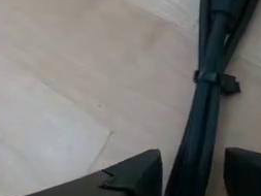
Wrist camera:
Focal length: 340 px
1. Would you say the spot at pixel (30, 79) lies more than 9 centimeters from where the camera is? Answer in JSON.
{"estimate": true}
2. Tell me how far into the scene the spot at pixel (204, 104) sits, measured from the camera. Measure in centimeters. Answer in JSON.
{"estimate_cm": 10.9}
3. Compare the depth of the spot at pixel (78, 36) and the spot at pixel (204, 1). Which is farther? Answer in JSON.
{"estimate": "spot at pixel (78, 36)"}
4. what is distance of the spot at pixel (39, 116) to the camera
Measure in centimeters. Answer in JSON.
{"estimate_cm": 14.5}
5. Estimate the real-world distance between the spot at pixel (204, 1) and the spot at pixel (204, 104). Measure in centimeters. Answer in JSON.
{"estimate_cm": 3.7}
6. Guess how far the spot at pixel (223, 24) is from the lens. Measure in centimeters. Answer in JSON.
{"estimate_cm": 11.2}
